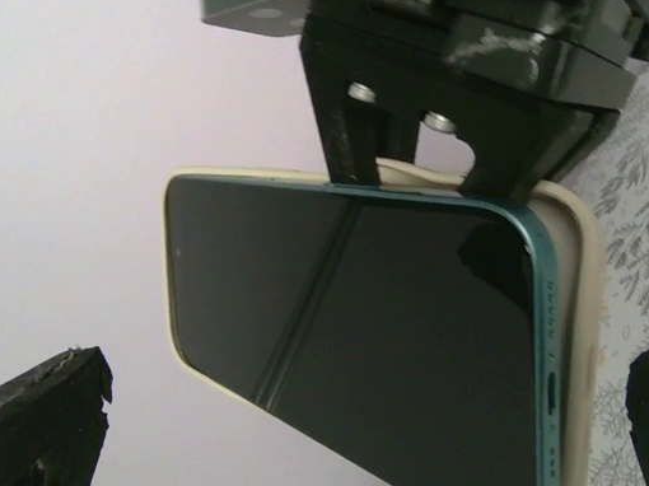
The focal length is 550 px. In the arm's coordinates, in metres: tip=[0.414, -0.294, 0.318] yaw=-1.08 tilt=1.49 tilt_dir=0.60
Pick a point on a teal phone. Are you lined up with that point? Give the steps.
Teal phone: pixel (374, 321)
Going straight down, the gripper lands at: (524, 456)
Error right in the picture ~ -0.015 m
Error up in the picture ~ 0.032 m
Picture right, in the arm's axes = (cos(yaw), sin(yaw)) = (cos(-1.08), sin(-1.08)) = (0.471, -0.882)
Picture up, in the arm's axes = (-sin(yaw), cos(yaw)) = (0.882, 0.471)
Move = error right * picture right + error up * picture up = -0.015 * (0.471, -0.882) + 0.032 * (0.882, 0.471) = (0.021, 0.028) m
New position = tip + move = (0.414, -0.294) + (0.021, 0.028) = (0.435, -0.266) m
Length of the move = sqrt(0.021**2 + 0.028**2) = 0.035 m
Lined up (within 0.02 m)? 0.035 >= 0.02, so no
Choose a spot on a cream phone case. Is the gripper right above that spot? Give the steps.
Cream phone case: pixel (579, 295)
Going straight down, the gripper lands at: (524, 456)
Error right in the picture ~ 0.026 m
Error up in the picture ~ 0.021 m
Picture right, in the arm's axes = (cos(yaw), sin(yaw)) = (cos(-1.08), sin(-1.08)) = (0.471, -0.882)
Picture up, in the arm's axes = (-sin(yaw), cos(yaw)) = (0.882, 0.471)
Move = error right * picture right + error up * picture up = 0.026 * (0.471, -0.882) + 0.021 * (0.882, 0.471) = (0.031, -0.013) m
New position = tip + move = (0.414, -0.294) + (0.031, -0.013) = (0.445, -0.307) m
Length of the move = sqrt(0.031**2 + (-0.013)**2) = 0.034 m
Lined up (within 0.02 m)? 0.034 >= 0.02, so no
